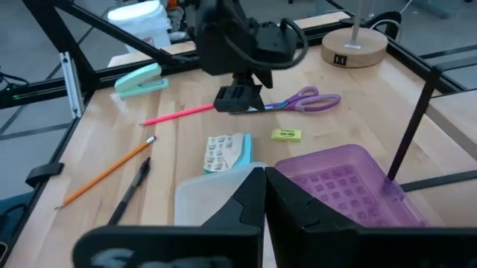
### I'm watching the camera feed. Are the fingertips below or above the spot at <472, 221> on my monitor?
above

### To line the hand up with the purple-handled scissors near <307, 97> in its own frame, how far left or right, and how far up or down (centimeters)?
12.0 cm right / 3.9 cm down

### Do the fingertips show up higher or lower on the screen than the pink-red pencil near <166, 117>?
lower

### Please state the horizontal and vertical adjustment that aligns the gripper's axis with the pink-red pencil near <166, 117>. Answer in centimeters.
15.9 cm left / 8.2 cm down

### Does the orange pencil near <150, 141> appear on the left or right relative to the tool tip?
left

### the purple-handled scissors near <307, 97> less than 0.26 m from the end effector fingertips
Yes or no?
no

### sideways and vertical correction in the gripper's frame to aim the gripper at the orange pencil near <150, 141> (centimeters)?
17.6 cm left / 11.0 cm down

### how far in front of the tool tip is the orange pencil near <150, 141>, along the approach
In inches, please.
12.4 in

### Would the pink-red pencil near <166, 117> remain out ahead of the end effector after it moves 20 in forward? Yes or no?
no

